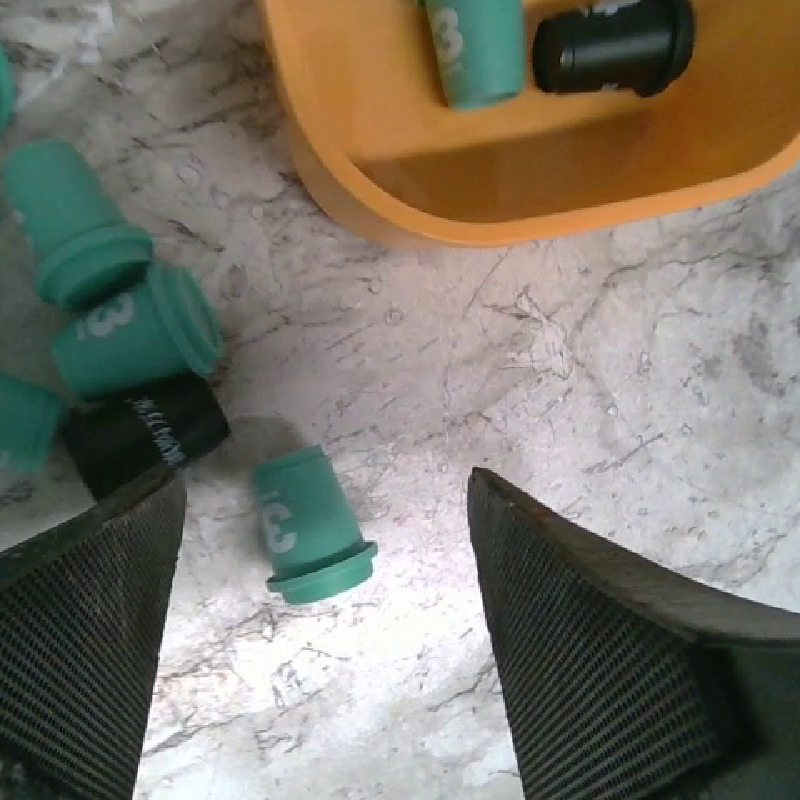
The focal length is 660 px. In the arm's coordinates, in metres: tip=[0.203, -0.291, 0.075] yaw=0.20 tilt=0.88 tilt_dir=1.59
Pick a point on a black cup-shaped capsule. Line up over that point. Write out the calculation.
Black cup-shaped capsule: at (634, 45)
Going straight down, the gripper lands at: (276, 459)
Offset right in the image ≈ 0.114 m
Offset up in the image ≈ 0.132 m
Image right, in the arm's axes = (cos(yaw), sin(yaw)) = (cos(0.20), sin(0.20)) = (0.980, 0.199)
Image up, in the arm's axes = (-sin(yaw), cos(yaw)) = (-0.199, 0.980)
Move = offset right · image right + offset up · image up = 0.114 · (0.980, 0.199) + 0.132 · (-0.199, 0.980) = (0.085, 0.152) m
Target = tip + move = (0.203, -0.291) + (0.085, 0.152) = (0.288, -0.139) m
Length of the move = √(0.085² + 0.152²) = 0.174 m
Lined up before moving (within 0.02 m)? 0.174 ≥ 0.02, so no
